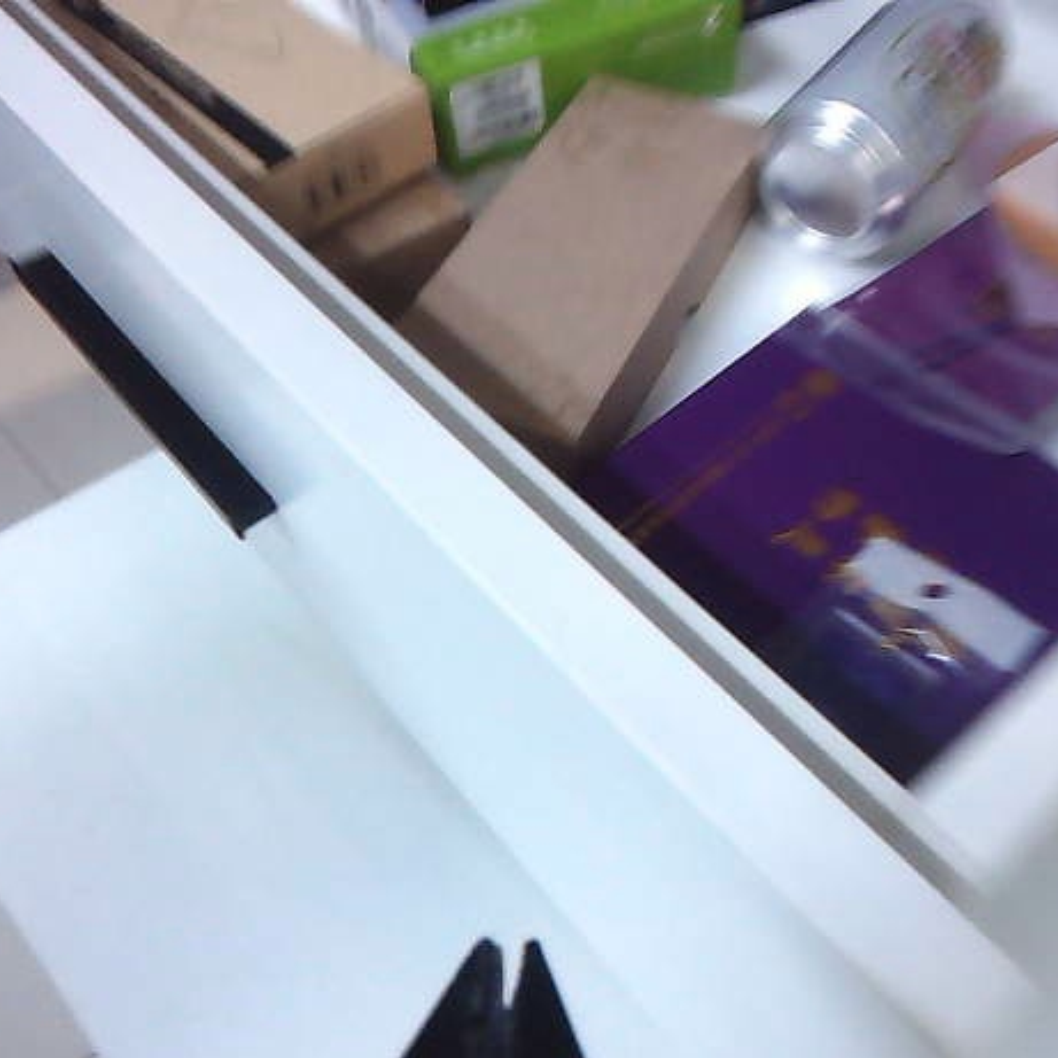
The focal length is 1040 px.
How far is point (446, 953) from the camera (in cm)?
43.8
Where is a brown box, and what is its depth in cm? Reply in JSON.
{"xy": [554, 310], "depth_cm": 37.0}
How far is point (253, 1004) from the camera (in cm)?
42.8
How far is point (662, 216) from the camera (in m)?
0.397
